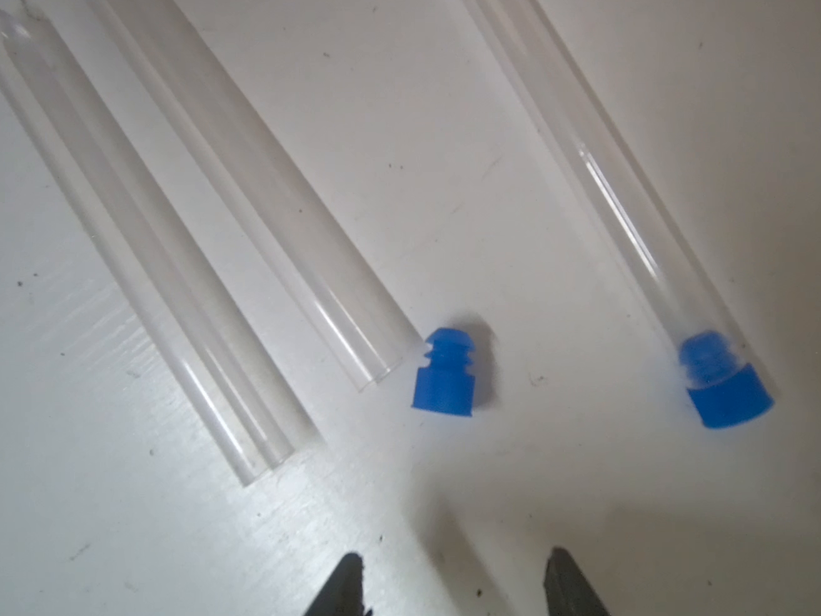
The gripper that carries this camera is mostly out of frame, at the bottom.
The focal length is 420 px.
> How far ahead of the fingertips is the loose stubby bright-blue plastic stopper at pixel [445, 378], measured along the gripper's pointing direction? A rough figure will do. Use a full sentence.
Measured along the approach axis, the fingertips are short of the loose stubby bright-blue plastic stopper at pixel [445, 378] by 31 mm.
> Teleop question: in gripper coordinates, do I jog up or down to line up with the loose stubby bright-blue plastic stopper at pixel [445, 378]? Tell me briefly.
Shift up.
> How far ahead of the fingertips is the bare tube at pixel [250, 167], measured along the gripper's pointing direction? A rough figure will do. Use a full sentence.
Measured along the approach axis, the fingertips are short of the bare tube at pixel [250, 167] by 67 mm.
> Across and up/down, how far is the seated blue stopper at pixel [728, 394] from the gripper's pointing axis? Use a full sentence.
The gripper should go 72 mm to the right and 27 mm up.
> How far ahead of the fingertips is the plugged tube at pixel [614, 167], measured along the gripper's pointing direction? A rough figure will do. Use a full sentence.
Measured along the approach axis, the fingertips are short of the plugged tube at pixel [614, 167] by 64 mm.
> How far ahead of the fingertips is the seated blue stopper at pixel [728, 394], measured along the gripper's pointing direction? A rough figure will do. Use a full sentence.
Measured along the approach axis, the fingertips are short of the seated blue stopper at pixel [728, 394] by 29 mm.
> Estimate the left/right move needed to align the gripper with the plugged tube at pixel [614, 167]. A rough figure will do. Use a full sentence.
Compared with the fingertips, the plugged tube at pixel [614, 167] sits off to the side by 47 mm to the right.
